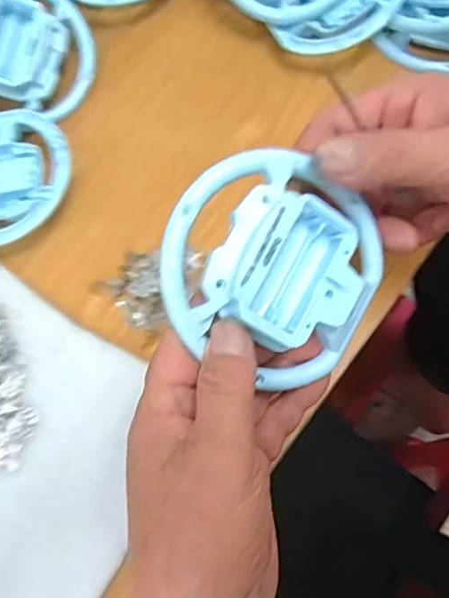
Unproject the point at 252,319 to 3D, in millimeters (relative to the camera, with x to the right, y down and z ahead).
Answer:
(11, 9, 215)

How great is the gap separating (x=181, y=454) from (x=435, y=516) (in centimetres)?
21.7

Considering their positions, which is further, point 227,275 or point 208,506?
point 227,275

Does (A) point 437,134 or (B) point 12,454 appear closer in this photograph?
(A) point 437,134

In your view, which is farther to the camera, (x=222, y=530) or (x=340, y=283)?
(x=340, y=283)

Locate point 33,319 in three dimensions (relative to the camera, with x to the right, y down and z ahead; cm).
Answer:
(-11.9, 1.3, 32.6)

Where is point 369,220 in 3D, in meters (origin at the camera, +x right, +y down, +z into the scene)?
(0.067, -0.035, 0.250)

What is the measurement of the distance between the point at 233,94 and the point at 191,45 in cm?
5.1

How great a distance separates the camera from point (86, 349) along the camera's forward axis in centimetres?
31.7

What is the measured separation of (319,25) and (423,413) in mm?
663

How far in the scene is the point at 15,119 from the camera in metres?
0.37

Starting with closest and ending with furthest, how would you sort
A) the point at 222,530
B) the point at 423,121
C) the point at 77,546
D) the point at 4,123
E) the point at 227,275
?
the point at 222,530, the point at 227,275, the point at 423,121, the point at 77,546, the point at 4,123

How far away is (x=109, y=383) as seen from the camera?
0.31 m

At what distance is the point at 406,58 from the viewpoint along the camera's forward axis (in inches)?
15.38

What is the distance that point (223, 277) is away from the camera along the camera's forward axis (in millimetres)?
221

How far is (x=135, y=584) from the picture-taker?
0.584 ft

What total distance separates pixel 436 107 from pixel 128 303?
0.636 feet

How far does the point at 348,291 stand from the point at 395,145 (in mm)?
63

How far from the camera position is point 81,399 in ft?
0.99

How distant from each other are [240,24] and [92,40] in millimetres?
109

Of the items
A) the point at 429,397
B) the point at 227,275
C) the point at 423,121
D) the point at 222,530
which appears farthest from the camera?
the point at 429,397

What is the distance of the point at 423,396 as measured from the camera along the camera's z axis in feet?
2.80

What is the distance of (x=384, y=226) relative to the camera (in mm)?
262
